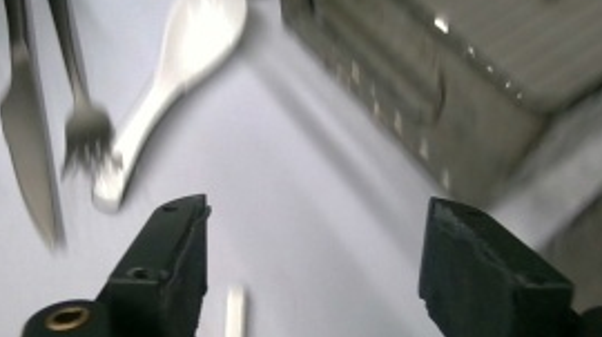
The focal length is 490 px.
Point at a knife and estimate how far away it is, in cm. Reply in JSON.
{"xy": [23, 106], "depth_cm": 25.8}
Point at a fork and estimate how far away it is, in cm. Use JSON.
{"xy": [88, 128], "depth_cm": 24.7}
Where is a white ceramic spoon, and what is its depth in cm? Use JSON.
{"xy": [210, 7], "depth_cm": 25.8}
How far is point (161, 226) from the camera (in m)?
0.090
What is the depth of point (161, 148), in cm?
23.9
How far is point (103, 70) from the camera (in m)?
0.266
